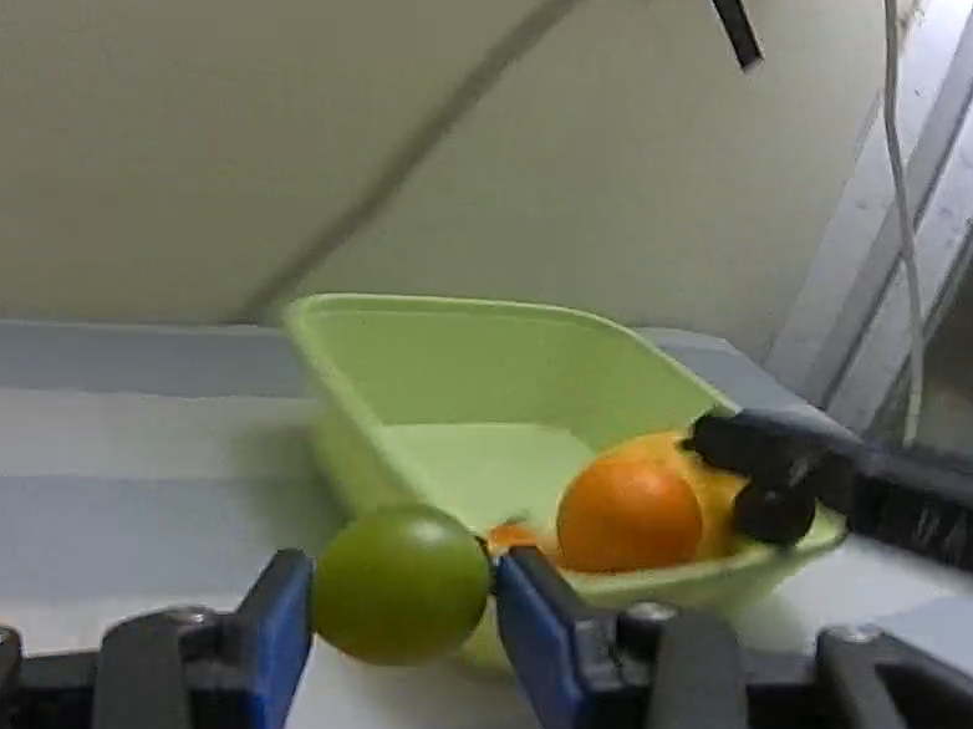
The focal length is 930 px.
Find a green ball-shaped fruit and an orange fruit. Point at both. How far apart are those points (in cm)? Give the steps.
Green ball-shaped fruit: pixel (400, 587), depth ≈ 13.7 cm
Orange fruit: pixel (628, 514), depth ≈ 27.0 cm
Offset across the image ≈ 6.7 cm
Depth offset = 27.0 − 13.7 = 13.3 cm
Straight-line distance = √(offset across the image² + depth offset²) = √(6.7² + 13.3²) = 14.9 cm
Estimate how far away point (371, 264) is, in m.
0.471
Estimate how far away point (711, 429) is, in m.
0.233
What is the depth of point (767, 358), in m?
0.688
